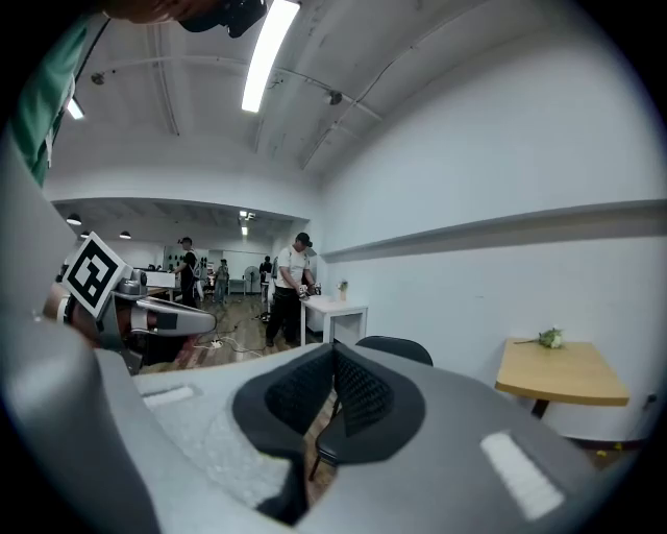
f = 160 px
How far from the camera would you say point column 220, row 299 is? By my estimate, point column 220, row 299 is 15.4 feet from the camera.
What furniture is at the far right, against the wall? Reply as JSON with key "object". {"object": "table"}
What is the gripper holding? The gripper isn't holding anything.
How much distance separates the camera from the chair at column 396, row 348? The chair at column 396, row 348 sits 2.4 feet from the camera.
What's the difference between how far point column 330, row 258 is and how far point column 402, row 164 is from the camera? In this image, point column 330, row 258 is behind point column 402, row 164 by roughly 4.7 feet.
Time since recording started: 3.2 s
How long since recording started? It has been 3.2 s since recording started.
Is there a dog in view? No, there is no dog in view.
